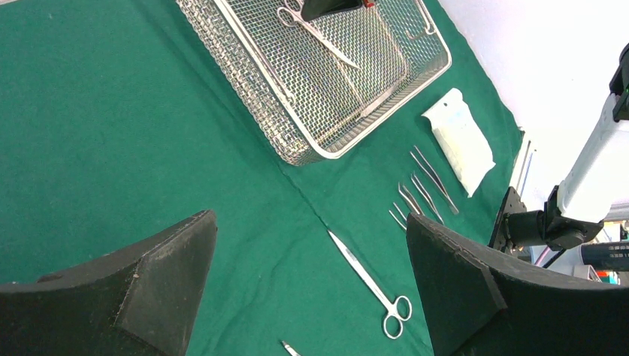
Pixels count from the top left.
### Relative to the camera, is pixel (586, 284) farther off than pixel (83, 231)?
(1) Yes
(2) No
2

### Which has the larger distance to the camera, pixel (527, 108) or pixel (47, 161)?
(1) pixel (527, 108)
(2) pixel (47, 161)
1

### I'd like the distance from the camera to pixel (569, 102).
(1) 70.6 centimeters
(2) 36.6 centimeters
1

### Pixel (471, 317) vs pixel (424, 293): is the first one farther from the camera?
(1) Yes
(2) No
2

### How far off is pixel (527, 108) from pixel (83, 231)?
(1) 43.6 centimeters
(2) 87.7 centimeters
2

